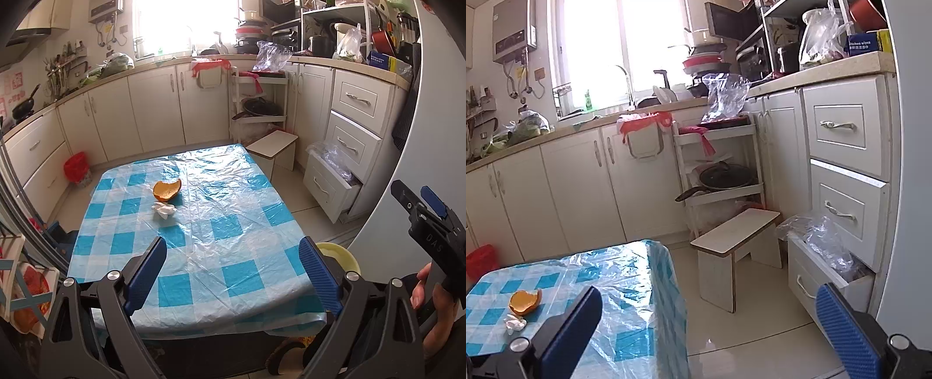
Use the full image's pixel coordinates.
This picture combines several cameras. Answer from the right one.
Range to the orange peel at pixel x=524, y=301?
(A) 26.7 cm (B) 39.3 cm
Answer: B
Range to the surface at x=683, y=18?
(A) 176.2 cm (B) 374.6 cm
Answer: A
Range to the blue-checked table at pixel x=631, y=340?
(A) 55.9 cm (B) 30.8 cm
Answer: B
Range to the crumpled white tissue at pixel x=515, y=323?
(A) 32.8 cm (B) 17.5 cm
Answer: A
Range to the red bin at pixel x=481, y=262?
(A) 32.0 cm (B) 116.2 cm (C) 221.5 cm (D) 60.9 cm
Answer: B
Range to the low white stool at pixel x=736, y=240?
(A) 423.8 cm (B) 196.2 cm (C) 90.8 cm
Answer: C
